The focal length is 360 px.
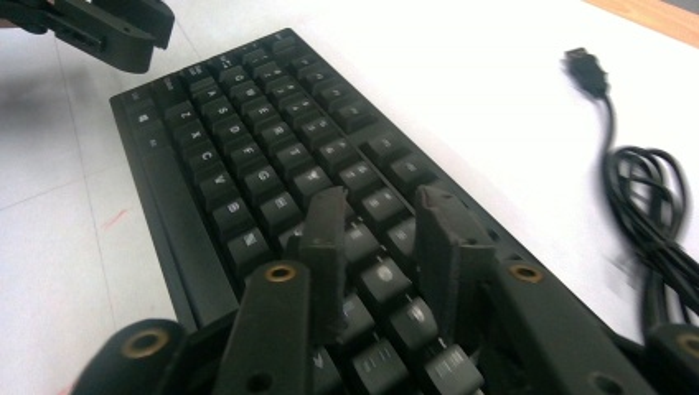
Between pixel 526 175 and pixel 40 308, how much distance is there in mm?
237

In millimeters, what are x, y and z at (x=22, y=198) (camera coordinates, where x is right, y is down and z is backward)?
(-175, 1, -191)

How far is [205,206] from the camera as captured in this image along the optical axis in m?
0.163

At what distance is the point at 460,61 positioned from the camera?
24.9 centimetres

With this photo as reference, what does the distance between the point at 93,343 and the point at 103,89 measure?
181 mm

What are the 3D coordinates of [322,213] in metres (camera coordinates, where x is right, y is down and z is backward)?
(-0.007, 0.004, -0.088)

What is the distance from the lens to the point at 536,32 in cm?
26.8

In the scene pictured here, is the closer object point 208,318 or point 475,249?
point 475,249

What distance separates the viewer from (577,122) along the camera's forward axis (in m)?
0.209

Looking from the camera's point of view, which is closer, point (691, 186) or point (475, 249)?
point (475, 249)

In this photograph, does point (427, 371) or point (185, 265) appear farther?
point (185, 265)

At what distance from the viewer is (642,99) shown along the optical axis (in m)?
0.220

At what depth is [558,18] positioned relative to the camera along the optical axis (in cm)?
27.9

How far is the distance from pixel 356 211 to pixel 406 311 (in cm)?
4.9

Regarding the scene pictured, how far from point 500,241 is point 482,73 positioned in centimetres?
14.8

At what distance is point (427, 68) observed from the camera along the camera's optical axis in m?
0.245

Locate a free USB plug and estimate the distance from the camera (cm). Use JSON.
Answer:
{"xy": [582, 66], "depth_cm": 22.9}

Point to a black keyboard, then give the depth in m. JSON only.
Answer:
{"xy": [248, 140], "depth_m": 0.183}

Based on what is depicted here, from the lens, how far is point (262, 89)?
0.693 feet
